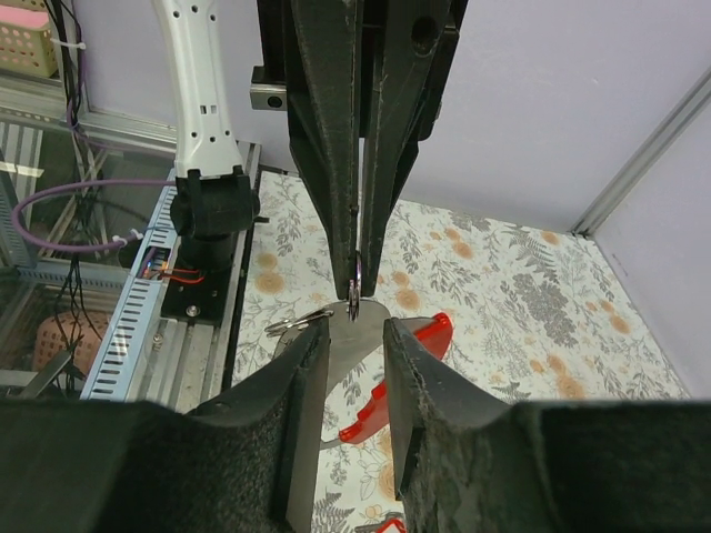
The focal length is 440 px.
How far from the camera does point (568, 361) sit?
653mm

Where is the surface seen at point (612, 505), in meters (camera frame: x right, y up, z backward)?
(0.017, -0.016, -0.030)

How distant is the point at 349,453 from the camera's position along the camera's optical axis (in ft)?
1.509

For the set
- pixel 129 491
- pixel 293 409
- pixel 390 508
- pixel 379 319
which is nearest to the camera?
pixel 129 491

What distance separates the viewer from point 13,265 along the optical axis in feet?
1.638

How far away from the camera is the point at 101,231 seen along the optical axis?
22.48 inches

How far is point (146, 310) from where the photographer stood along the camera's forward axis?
0.501 metres

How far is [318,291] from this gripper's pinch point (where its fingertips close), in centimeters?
45.4

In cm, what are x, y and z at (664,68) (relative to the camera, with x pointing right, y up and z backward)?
(51.8, 34.5, -72.9)

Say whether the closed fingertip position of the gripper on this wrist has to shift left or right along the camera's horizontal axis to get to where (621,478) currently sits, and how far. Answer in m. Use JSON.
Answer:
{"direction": "right", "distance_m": 0.019}

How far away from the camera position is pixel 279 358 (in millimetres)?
105

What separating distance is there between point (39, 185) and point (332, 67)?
0.643 meters

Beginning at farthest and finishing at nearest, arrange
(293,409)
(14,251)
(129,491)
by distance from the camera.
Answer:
(14,251) > (293,409) > (129,491)

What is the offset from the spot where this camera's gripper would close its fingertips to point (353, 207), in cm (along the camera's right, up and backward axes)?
(-0.1, 3.9, 1.2)

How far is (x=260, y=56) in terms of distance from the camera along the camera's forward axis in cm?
68.2

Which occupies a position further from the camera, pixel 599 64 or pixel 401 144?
pixel 599 64

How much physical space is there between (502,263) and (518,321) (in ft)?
0.427

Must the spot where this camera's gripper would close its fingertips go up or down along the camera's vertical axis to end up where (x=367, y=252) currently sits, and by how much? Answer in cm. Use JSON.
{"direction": "up", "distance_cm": 2.5}

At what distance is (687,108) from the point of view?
765 millimetres

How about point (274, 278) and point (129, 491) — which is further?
point (274, 278)

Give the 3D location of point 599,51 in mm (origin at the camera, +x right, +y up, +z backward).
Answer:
(393, 360, -703)

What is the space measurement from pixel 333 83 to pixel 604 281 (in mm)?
859

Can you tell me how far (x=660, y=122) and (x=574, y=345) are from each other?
47.0 centimetres

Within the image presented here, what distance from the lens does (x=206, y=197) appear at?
456 millimetres

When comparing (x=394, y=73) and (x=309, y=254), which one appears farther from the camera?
(x=309, y=254)

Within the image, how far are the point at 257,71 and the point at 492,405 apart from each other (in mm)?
164

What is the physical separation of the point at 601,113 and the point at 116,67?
2.721ft
